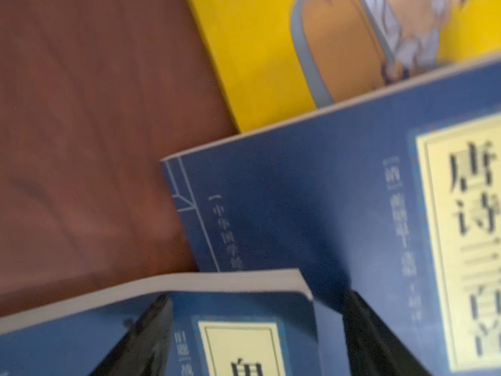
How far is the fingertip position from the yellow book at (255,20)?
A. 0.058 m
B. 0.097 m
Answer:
B.
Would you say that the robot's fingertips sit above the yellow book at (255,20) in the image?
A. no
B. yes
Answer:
A.
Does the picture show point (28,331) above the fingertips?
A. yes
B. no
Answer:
B.
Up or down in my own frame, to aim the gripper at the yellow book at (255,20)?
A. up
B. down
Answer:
A.
